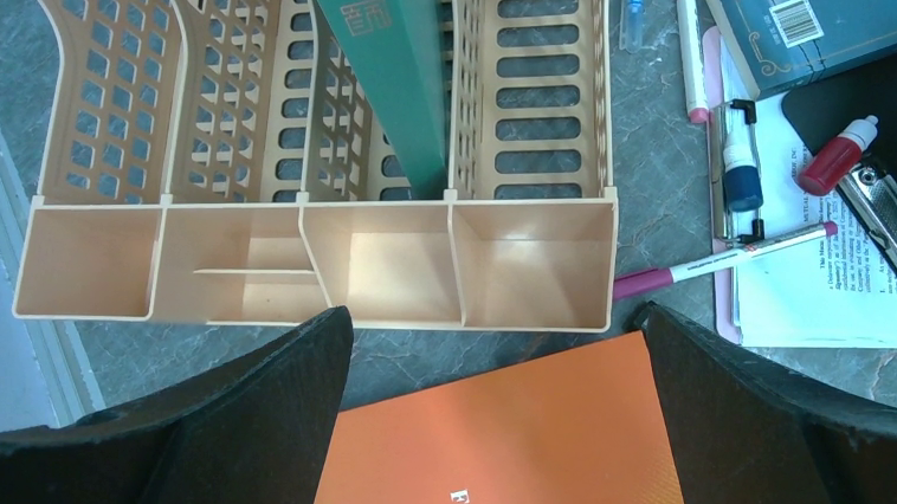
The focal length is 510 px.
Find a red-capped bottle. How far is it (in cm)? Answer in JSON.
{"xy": [840, 155], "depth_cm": 30.6}
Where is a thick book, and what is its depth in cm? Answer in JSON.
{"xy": [523, 451], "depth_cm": 27.6}
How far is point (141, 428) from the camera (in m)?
0.067
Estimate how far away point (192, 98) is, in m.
0.298
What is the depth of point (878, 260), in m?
0.310
